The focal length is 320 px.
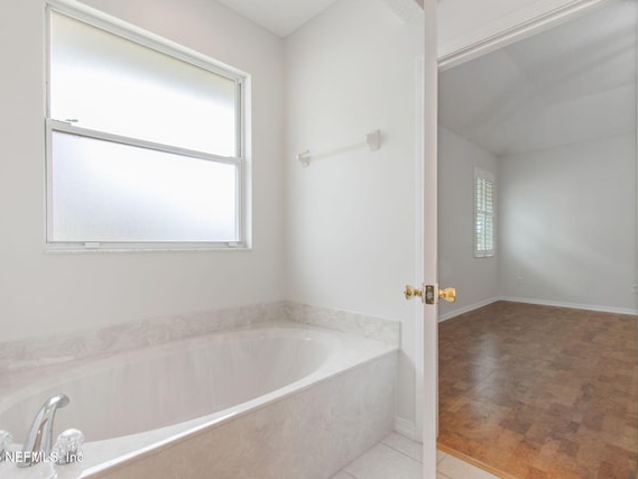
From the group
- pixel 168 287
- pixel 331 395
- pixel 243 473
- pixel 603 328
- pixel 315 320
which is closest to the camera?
pixel 243 473

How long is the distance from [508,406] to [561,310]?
3.81m

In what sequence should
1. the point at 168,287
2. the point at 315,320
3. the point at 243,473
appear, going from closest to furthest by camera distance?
the point at 243,473 < the point at 168,287 < the point at 315,320

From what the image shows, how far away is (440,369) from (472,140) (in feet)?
12.4

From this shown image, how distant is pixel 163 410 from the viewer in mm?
1705

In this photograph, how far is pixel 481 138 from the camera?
4.97 metres

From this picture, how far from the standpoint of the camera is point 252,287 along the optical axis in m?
2.35

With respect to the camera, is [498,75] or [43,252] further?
[498,75]

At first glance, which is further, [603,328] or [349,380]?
[603,328]

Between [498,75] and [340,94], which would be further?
[498,75]

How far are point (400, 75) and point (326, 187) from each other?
2.68 ft

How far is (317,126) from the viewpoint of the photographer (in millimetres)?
2287

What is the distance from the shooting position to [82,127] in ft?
5.54

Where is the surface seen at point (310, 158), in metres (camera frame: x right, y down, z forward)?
(-0.07, -0.59, 2.33)

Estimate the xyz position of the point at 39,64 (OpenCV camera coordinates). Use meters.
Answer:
(-1.34, -0.84, 1.53)

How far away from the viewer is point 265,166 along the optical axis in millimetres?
2433

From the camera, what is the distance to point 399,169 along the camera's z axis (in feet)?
6.01

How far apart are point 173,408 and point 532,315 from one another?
484 centimetres

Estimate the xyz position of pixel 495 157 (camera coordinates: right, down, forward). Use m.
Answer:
(3.20, -1.49, 5.79)

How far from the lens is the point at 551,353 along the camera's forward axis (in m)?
3.07

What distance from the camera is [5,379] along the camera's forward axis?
4.54ft

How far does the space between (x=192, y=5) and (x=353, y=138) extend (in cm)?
133

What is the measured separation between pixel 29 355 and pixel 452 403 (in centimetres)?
242
